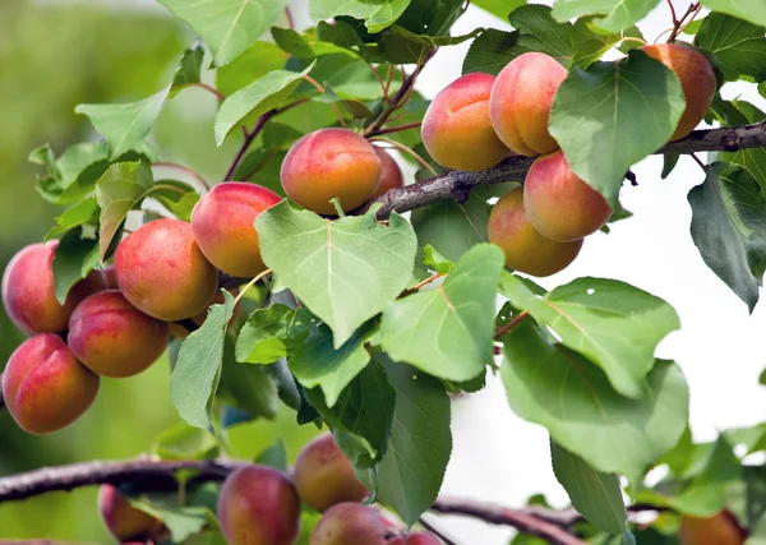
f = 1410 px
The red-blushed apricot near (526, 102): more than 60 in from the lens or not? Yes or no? no
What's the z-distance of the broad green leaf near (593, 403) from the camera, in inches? 24.5
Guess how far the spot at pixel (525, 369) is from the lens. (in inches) 24.9
